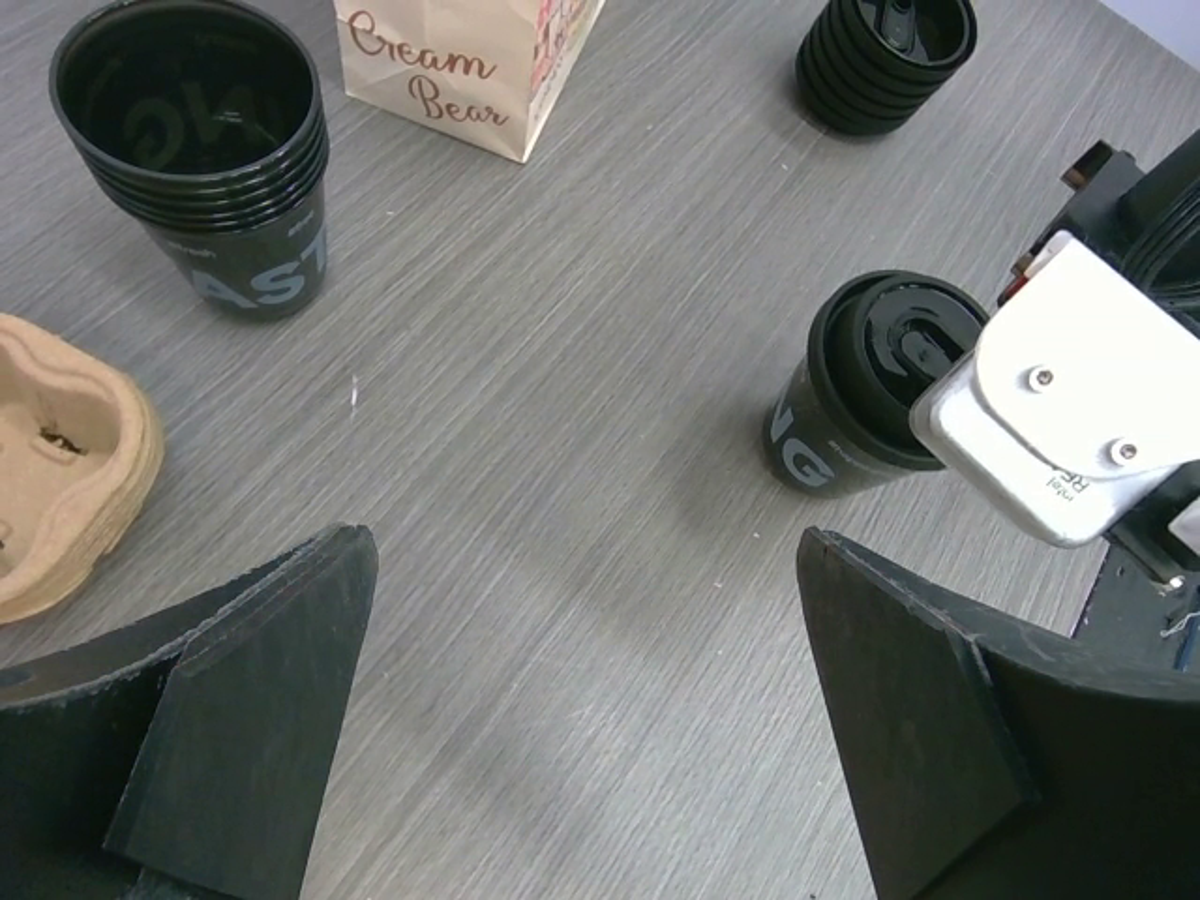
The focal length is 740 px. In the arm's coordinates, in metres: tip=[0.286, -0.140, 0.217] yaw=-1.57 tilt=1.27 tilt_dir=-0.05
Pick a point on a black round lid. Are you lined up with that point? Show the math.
Black round lid: pixel (910, 327)
Spot straight below the gripper: (515, 663)
Gap right in the image ≈ 0.153 m
Gap up in the image ≈ 0.126 m
Image right, in the arm's axes = (cos(yaw), sin(yaw)) = (cos(-1.57), sin(-1.57)) = (0.001, -1.000)
Image up, in the arm's axes = (-sin(yaw), cos(yaw)) = (1.000, 0.001)
Move = gap right × image right + gap up × image up = 0.153 × (0.001, -1.000) + 0.126 × (1.000, 0.001) = (0.126, -0.153) m
Goal = tip + move = (0.286, -0.140) + (0.126, -0.153) = (0.412, -0.293) m
Distance to move = √(0.126² + (-0.153)²) = 0.198 m
Lined up (within 0.02 m)? 0.198 ≥ 0.02, so no
